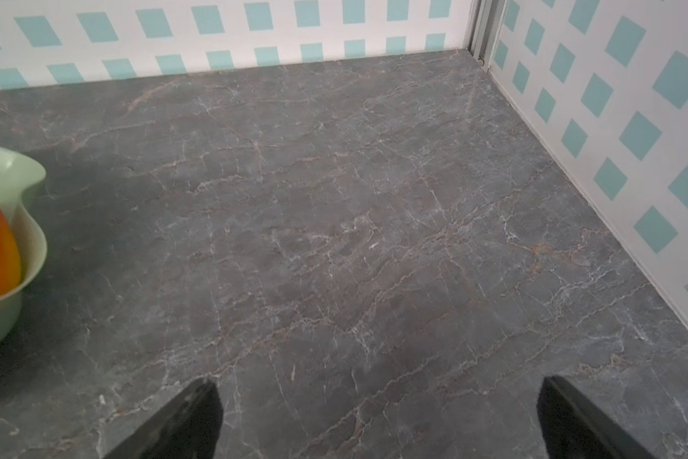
To center the gripper on the shallow pale green wavy-rimmed bowl at (0, 171), go left or right?
Answer: Left
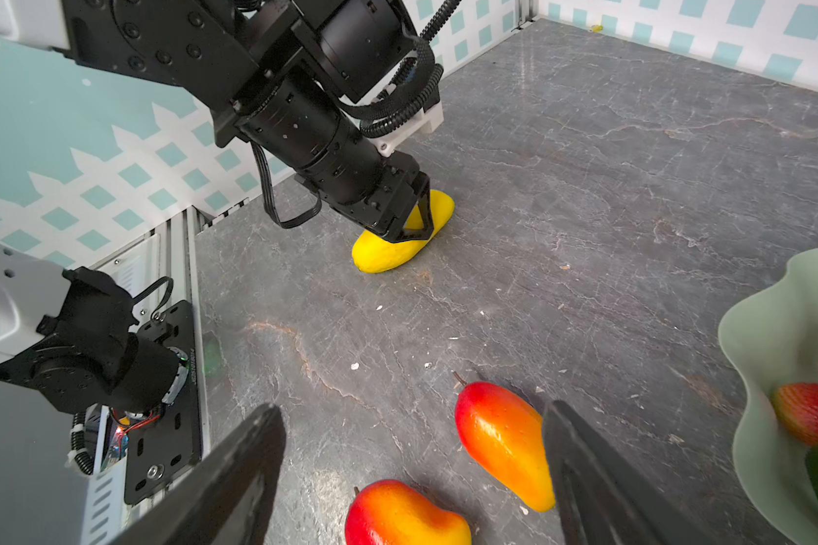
To center the gripper on the pale green fruit bowl at (778, 342), go left or right?
Answer: Right
